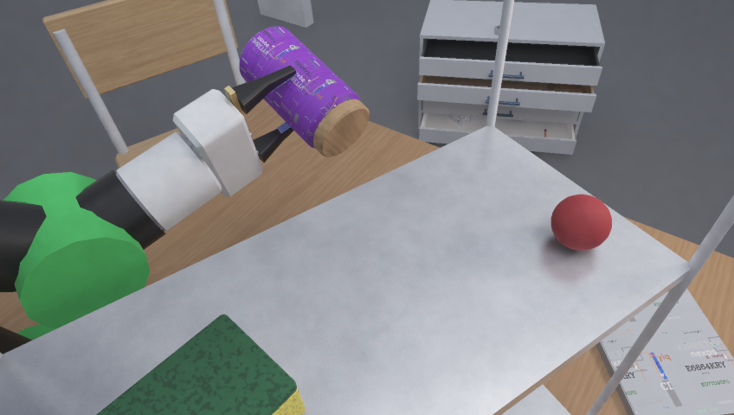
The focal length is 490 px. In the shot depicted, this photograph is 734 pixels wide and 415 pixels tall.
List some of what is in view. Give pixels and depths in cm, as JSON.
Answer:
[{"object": "jar", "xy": [305, 92], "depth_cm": 48.4}, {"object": "ball", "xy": [581, 222], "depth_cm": 32.6}]

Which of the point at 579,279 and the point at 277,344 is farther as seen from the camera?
the point at 579,279

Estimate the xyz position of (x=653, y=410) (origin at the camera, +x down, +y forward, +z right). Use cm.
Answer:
(23.2, 55.7, 32.7)

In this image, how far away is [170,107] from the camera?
7.765ft

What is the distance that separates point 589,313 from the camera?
316 mm

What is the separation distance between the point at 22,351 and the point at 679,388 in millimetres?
656

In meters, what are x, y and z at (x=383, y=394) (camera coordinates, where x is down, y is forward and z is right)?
(0.111, 0.287, 0.010)

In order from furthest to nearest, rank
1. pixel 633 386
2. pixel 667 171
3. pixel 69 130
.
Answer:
1. pixel 69 130
2. pixel 667 171
3. pixel 633 386

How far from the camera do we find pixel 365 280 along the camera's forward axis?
1.132ft

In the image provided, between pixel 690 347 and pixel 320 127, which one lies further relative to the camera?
pixel 690 347

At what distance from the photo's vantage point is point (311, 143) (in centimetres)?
50.7

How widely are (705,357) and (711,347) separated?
0.019m

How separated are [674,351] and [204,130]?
0.607 m

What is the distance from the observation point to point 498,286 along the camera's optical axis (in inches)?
13.19

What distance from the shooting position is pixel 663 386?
57.5cm

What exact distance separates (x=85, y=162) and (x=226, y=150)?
6.467 ft

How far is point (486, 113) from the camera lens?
76.77 inches

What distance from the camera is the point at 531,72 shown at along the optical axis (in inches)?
66.10
